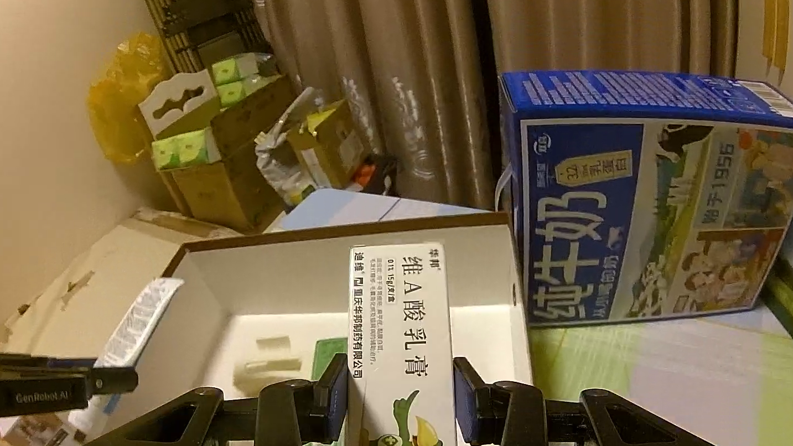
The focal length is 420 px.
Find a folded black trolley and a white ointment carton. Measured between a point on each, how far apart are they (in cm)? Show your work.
Folded black trolley: at (197, 6), depth: about 135.9 cm
White ointment carton: at (402, 343), depth: about 13.4 cm
Gap in the image plane: about 143.3 cm
Depth gap = 135.9 - 13.4 = 122.5 cm
Straight-line distance = sqrt(gap in the image plane^2 + depth gap^2) = sqrt(143.3^2 + 122.5^2) = 188.5 cm
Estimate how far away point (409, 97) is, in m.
1.530
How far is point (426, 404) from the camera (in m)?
0.124
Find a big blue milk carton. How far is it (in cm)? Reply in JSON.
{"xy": [651, 205], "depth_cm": 27.5}
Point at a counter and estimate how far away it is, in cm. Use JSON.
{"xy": [678, 382], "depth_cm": 30.7}
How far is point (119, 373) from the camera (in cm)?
21.4
